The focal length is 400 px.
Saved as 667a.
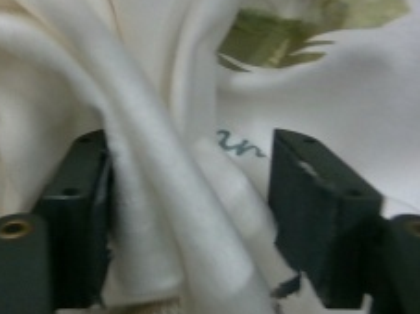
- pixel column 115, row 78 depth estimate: 3.1 inches
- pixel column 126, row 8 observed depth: 3.5 inches
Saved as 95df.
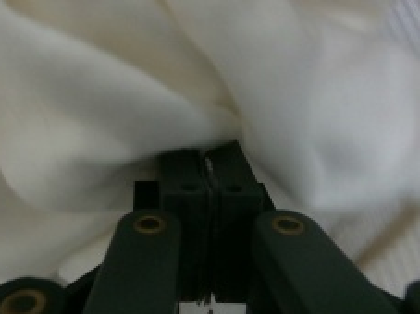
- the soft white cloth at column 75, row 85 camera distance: 3.5 inches
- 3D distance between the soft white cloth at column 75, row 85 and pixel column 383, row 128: 3.3 inches
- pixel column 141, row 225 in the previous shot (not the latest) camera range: 3.2 inches
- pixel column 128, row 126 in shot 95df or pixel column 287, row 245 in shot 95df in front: Pixel column 287, row 245 in shot 95df
